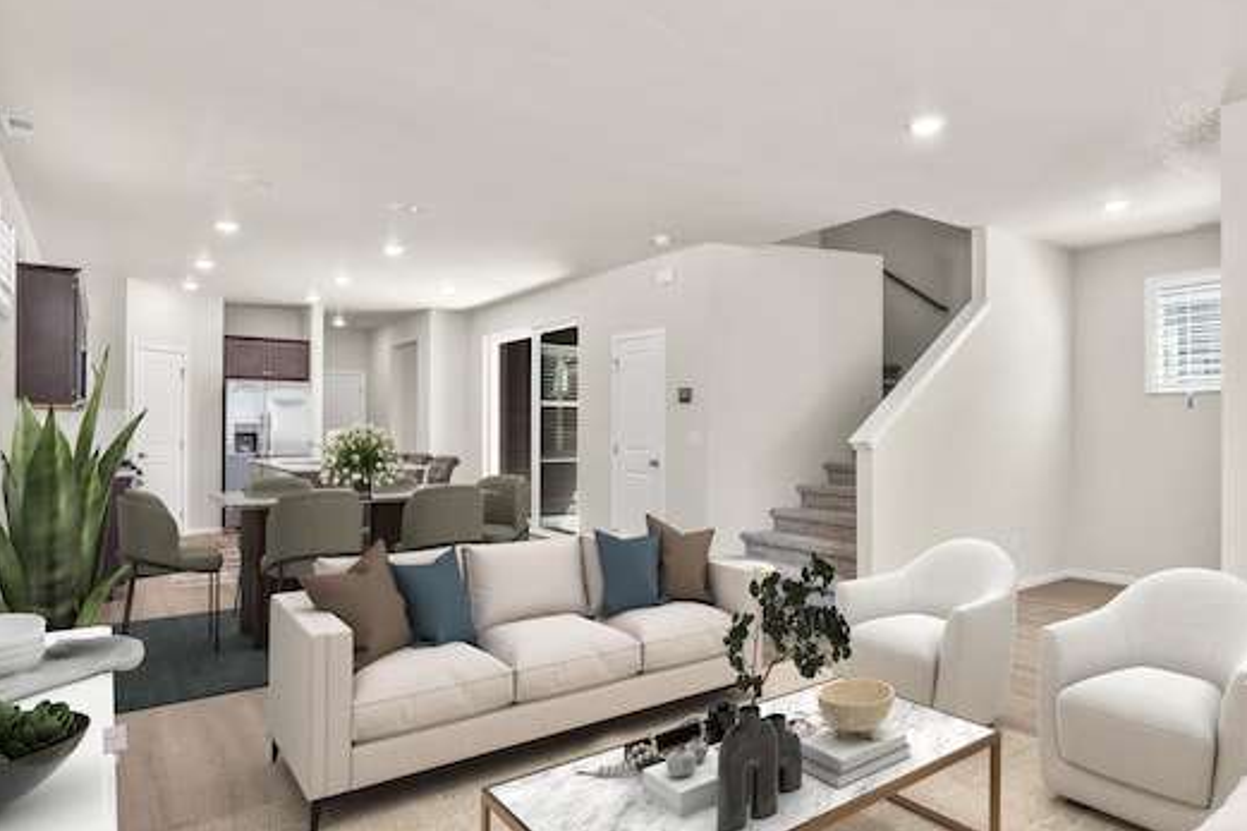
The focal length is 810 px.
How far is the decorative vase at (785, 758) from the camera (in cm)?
215.4
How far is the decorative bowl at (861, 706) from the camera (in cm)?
234.4
